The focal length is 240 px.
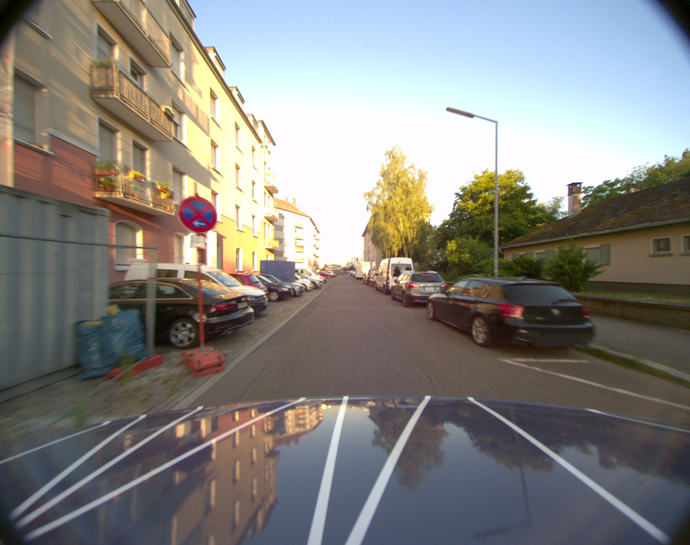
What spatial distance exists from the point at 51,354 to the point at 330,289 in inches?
769

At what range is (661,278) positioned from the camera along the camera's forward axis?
447 inches

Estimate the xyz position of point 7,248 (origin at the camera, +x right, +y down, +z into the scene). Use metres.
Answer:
(-4.06, -0.31, 2.90)

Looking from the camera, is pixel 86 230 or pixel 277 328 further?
pixel 277 328

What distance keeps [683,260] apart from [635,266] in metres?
1.78

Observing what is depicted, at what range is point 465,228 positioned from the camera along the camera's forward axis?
1142 inches

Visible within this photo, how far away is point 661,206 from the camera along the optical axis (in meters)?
12.4

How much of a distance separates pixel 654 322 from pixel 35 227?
11.6 meters

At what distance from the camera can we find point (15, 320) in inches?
117

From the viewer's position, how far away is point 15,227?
116 inches

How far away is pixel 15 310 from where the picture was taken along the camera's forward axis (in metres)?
2.96

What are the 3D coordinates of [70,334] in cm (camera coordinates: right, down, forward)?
(-402, 86, 353)

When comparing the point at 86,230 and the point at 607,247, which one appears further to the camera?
the point at 607,247

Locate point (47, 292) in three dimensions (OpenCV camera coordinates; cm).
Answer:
(-404, 24, 328)

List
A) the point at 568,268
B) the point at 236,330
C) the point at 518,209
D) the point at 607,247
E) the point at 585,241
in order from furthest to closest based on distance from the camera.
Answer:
1. the point at 518,209
2. the point at 585,241
3. the point at 607,247
4. the point at 568,268
5. the point at 236,330

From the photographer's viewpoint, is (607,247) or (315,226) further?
(315,226)

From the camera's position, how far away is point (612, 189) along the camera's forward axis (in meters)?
23.4

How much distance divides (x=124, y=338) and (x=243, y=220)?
19.6 meters

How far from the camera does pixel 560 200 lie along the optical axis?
41788 mm

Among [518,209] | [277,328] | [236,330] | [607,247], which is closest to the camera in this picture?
[236,330]

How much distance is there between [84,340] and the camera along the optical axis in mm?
3632

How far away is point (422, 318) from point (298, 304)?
22.1 feet

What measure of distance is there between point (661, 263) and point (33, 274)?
67.4 ft
